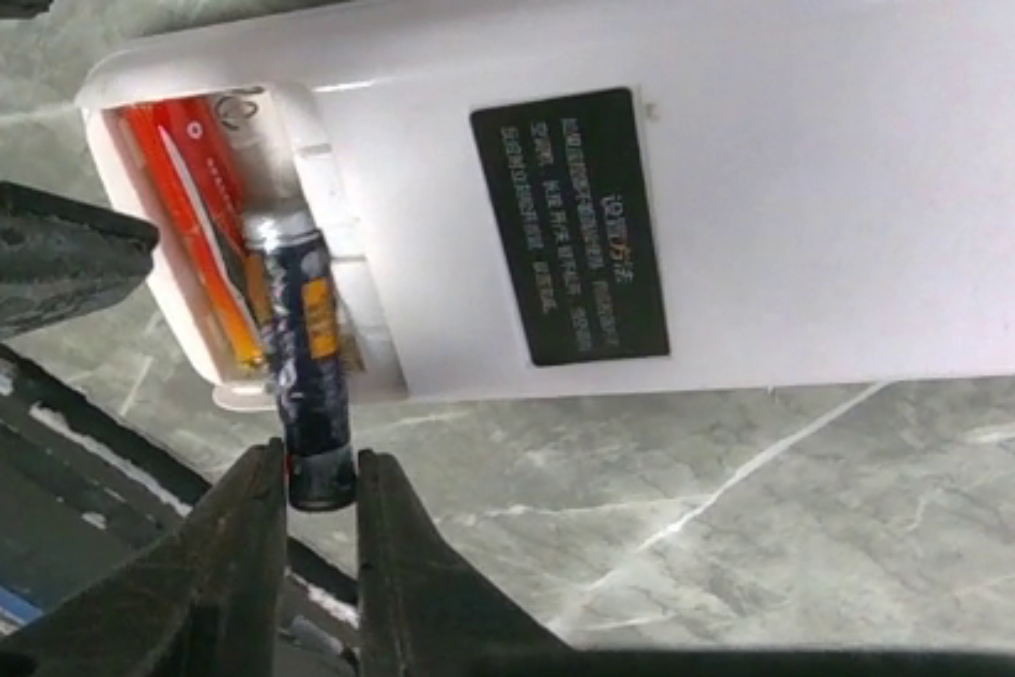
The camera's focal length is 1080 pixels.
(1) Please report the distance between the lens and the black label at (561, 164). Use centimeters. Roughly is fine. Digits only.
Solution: 12
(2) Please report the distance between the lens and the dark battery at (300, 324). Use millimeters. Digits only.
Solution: 135
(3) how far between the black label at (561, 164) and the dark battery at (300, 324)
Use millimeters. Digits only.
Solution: 39
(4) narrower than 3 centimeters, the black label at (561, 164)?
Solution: Yep
